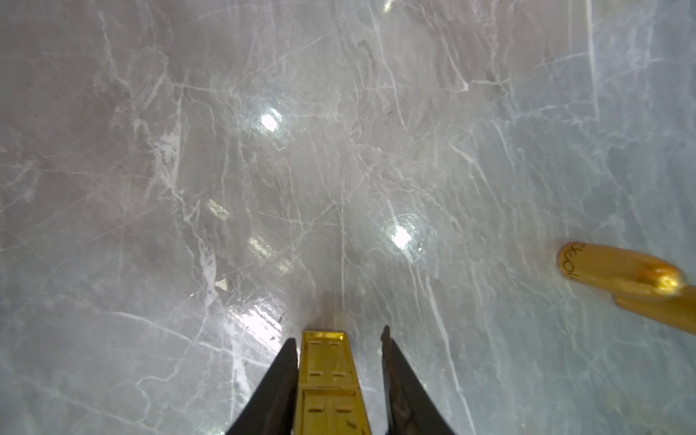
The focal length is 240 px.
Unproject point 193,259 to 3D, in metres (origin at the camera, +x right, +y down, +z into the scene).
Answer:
(-0.073, 0.022, 0.122)

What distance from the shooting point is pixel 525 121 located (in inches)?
4.94

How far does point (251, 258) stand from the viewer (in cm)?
12.3

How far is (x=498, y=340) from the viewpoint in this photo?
126mm

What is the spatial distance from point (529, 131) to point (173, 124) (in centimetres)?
18.1

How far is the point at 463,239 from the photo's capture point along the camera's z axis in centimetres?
12.5

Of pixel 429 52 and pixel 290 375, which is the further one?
pixel 429 52

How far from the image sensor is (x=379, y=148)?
124 millimetres

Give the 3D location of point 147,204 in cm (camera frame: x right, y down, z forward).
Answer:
(-9.6, -0.3, 12.1)

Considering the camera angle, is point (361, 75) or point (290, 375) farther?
point (361, 75)

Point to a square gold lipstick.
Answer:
(328,380)

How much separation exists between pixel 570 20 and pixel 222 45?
0.586ft

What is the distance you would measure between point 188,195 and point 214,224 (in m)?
0.018

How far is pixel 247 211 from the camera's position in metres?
0.122

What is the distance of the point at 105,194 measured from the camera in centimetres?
12.1

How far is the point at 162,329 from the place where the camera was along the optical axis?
0.401 feet

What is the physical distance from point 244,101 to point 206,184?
0.043 meters
